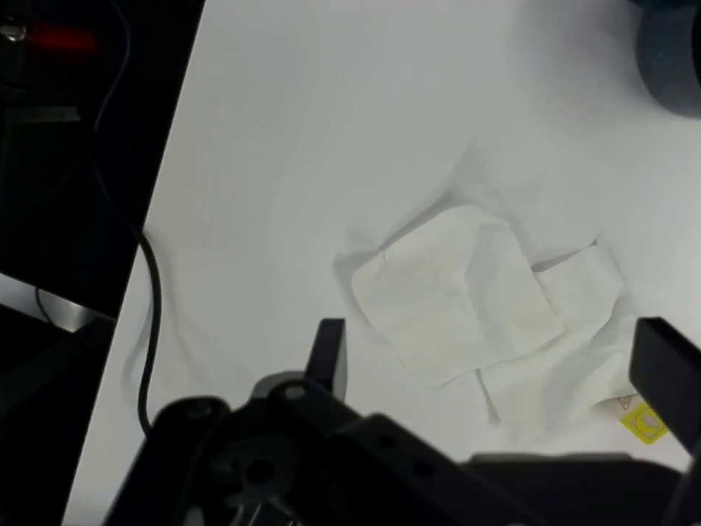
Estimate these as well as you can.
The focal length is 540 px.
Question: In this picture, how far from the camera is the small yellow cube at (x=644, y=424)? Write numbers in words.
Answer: Thirty-seven centimetres.

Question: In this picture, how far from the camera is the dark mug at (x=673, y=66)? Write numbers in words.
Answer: Twenty-seven centimetres.

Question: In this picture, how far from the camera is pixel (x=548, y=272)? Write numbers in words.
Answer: Thirty-six centimetres.

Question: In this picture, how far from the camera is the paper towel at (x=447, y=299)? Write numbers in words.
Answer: Thirty-eight centimetres.

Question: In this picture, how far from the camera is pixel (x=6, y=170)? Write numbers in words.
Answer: One hundred twenty-seven centimetres.

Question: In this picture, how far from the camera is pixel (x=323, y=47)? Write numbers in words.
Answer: Thirty-five centimetres.

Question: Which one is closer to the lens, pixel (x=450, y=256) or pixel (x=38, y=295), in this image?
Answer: Pixel (x=450, y=256).

